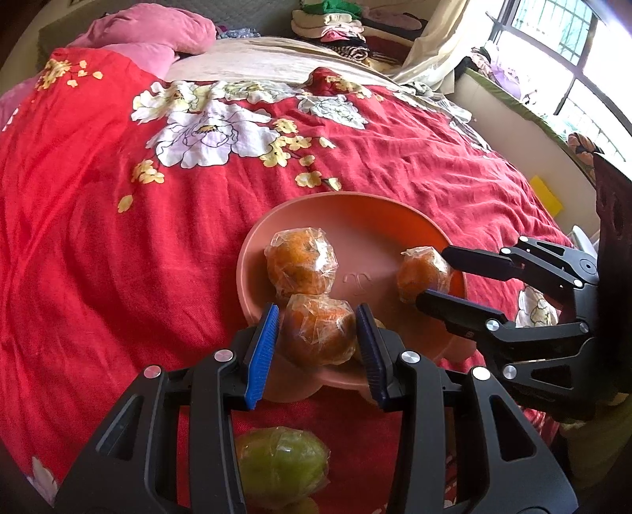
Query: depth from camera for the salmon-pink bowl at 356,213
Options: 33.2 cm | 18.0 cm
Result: 18.0 cm
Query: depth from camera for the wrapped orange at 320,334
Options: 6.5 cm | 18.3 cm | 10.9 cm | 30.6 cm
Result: 10.9 cm
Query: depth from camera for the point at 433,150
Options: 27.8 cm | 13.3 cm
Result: 27.8 cm
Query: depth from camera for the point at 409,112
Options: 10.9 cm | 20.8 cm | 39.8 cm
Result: 39.8 cm
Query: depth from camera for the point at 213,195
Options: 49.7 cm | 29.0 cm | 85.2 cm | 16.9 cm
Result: 16.9 cm
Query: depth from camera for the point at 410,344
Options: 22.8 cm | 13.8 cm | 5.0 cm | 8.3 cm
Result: 13.8 cm
